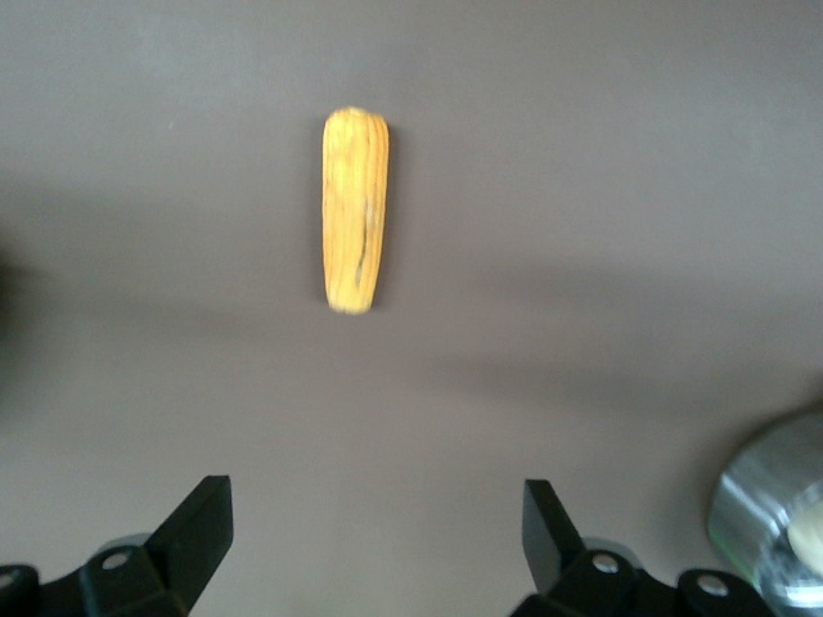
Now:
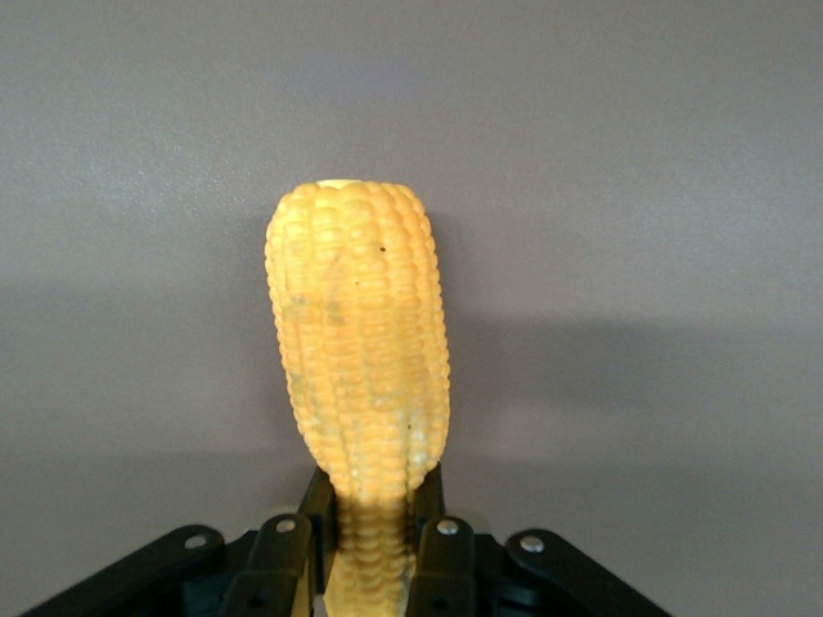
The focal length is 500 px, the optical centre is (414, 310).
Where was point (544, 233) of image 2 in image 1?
[453, 130]
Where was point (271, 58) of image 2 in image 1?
[338, 42]
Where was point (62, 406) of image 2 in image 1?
[244, 193]
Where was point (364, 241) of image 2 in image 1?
[372, 128]
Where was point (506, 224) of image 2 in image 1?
[436, 124]
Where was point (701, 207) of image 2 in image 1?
[525, 122]
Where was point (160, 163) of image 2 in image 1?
[289, 88]
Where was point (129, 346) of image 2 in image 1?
[273, 168]
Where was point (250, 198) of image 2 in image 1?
[326, 106]
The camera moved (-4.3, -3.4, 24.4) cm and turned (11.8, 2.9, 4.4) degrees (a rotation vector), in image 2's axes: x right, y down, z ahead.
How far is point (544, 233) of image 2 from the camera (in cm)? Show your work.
Same point in image 1: (453, 130)
Lens distortion: small
With the camera's turn undone = (453, 130) rotated by (-11.8, -2.9, -4.4) degrees = (417, 239)
Disparity in x = 417 - 544 = -127 px
Pixels from centre = 417 - 414 = 3 px
Depth = (focal length * move right - pixels from centre * move ahead) / disparity = (500 * (-4.3) - 3 * 24.4) / (-127) = (-2150 - 73.2) / (-127) = -2223.2 / (-127) = 17.5 cm
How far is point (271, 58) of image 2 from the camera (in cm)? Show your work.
Same point in image 1: (338, 42)
Lens distortion: small
With the camera's turn undone = (338, 42) rotated by (-11.8, -2.9, -4.4) degrees = (304, 168)
Disparity in y = 168 - 58 = 110 px
Pixels from centre = 168 - 310 = -142 px
Depth = (focal length * move down - pixels from centre * move ahead) / disparity = (500 * (-3.4) - (-142) * 24.4) / 110 = (-1700 - (-3464.8)) / 110 = 1764.8 / 110 = 16.0 cm
